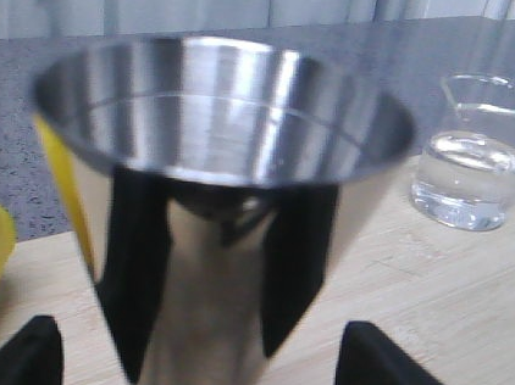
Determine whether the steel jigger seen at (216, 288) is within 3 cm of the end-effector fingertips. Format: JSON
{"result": false}
